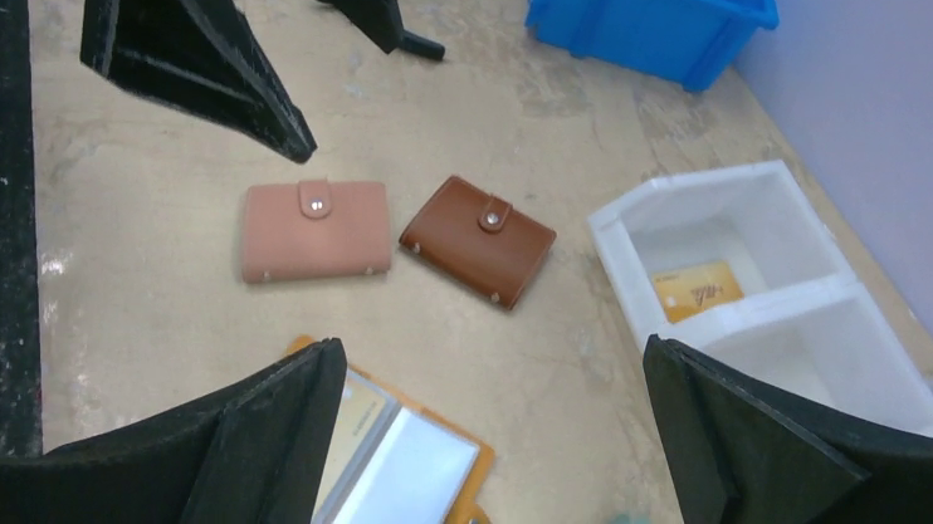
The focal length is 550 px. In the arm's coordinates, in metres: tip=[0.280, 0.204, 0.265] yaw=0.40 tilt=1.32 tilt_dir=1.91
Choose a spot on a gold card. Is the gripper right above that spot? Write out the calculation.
Gold card: pixel (694, 288)
Where the gripper would land: (409, 490)
Offset right in the picture ≈ 0.238 m
Offset up in the picture ≈ 0.170 m
Picture right, in the arm's axes = (cos(yaw), sin(yaw)) = (cos(0.40), sin(0.40)) = (0.921, 0.389)
Picture up, in the arm's axes = (-sin(yaw), cos(yaw)) = (-0.389, 0.921)
Move = offset right * picture right + offset up * picture up = 0.238 * (0.921, 0.389) + 0.170 * (-0.389, 0.921) = (0.153, 0.249) m
Goal = tip + move = (0.280, 0.204) + (0.153, 0.249) = (0.433, 0.453) m
Length of the move = sqrt(0.153^2 + 0.249^2) = 0.292 m
Lined up (within 0.02 m)? 0.292 >= 0.02, so no
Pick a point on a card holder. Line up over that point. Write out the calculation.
Card holder: pixel (468, 234)
Where the gripper would land: (409, 490)
Offset right in the picture ≈ 0.031 m
Offset up in the picture ≈ 0.187 m
Picture right, in the arm's axes = (cos(yaw), sin(yaw)) = (cos(0.40), sin(0.40)) = (0.921, 0.389)
Picture up, in the arm's axes = (-sin(yaw), cos(yaw)) = (-0.389, 0.921)
Move = offset right * picture right + offset up * picture up = 0.031 * (0.921, 0.389) + 0.187 * (-0.389, 0.921) = (-0.044, 0.184) m
Goal = tip + move = (0.280, 0.204) + (-0.044, 0.184) = (0.236, 0.388) m
Length of the move = sqrt((-0.044)^2 + 0.184^2) = 0.189 m
Lined up to begin with (within 0.02 m)? 0.189 >= 0.02, so no
